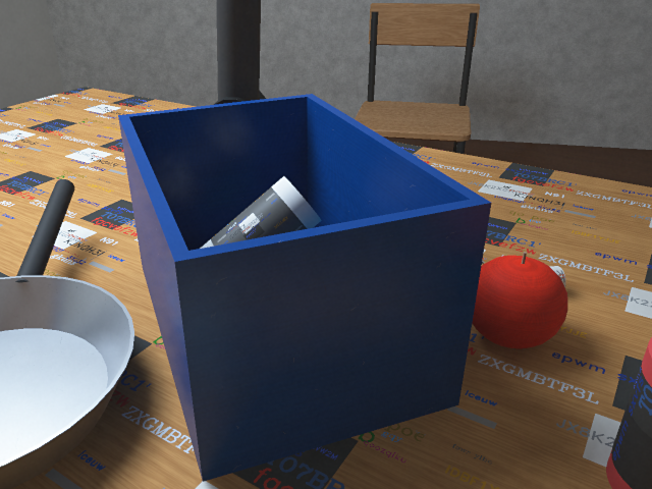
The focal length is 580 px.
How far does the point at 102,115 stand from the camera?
114.7 cm

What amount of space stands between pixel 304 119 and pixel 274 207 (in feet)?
0.485

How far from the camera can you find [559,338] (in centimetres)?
53.3

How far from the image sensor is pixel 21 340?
0.506m

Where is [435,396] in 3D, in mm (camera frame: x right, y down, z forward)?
(81, 113, 441)

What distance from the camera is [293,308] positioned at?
1.151ft

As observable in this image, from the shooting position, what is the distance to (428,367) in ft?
1.387

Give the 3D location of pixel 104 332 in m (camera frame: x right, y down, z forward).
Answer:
(-0.192, 0.076, 0.494)

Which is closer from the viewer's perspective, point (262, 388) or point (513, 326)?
point (262, 388)

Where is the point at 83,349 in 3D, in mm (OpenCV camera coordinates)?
(-212, 92, 497)

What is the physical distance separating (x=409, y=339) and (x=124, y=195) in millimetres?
539

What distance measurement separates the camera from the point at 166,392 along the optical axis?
45.9 centimetres

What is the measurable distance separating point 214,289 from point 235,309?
0.064 ft

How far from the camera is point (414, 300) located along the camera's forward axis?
0.387 meters

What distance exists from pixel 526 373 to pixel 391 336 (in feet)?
0.524

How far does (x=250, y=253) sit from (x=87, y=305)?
0.261 metres

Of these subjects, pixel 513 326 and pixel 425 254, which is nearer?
pixel 425 254

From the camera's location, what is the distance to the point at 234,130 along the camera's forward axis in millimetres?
591

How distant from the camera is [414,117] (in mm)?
2315
